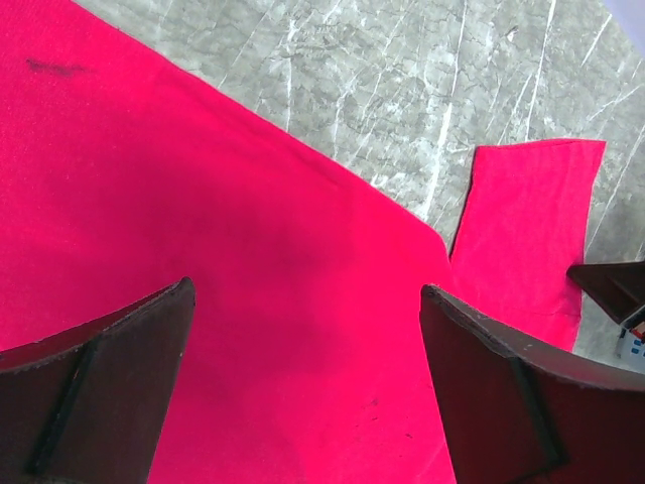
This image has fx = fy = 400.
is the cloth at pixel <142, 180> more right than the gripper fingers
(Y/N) N
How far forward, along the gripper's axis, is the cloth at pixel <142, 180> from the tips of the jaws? 59 mm
